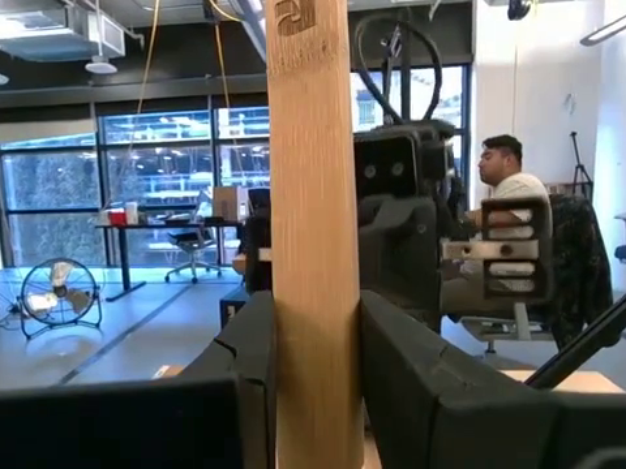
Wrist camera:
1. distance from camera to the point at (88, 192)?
4.65 m
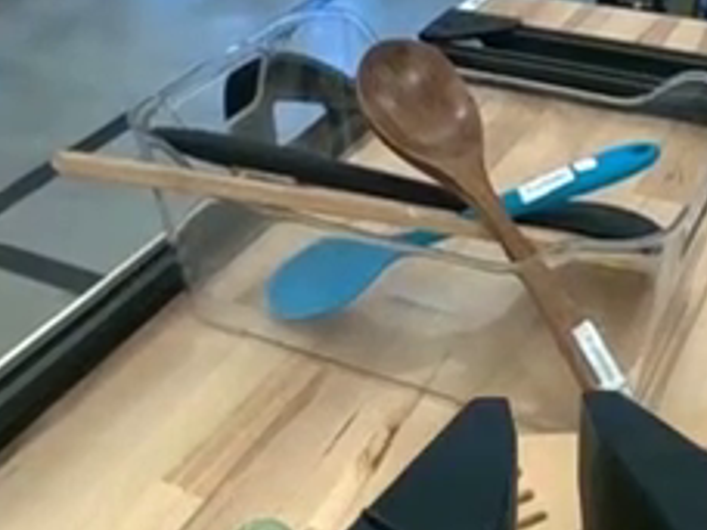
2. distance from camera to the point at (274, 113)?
0.64 m
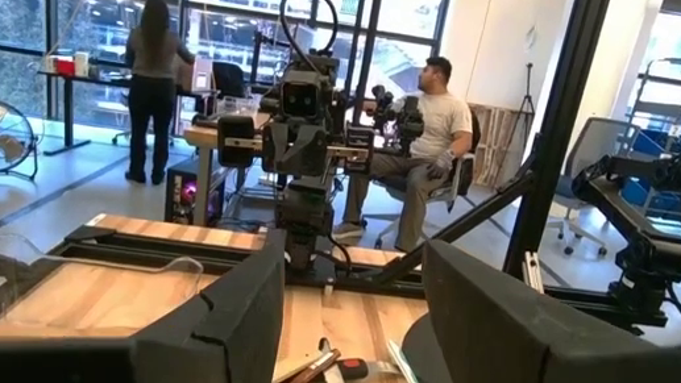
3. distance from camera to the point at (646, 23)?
3.88 m
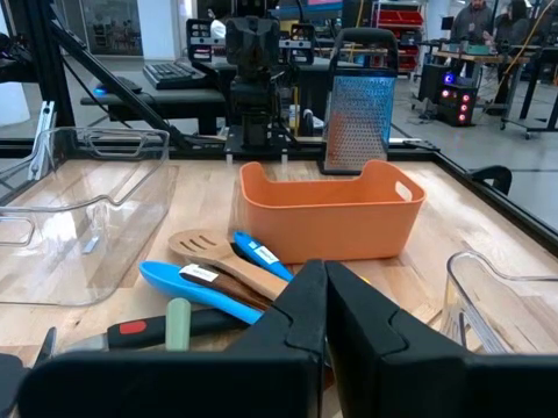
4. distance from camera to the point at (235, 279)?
0.36 m
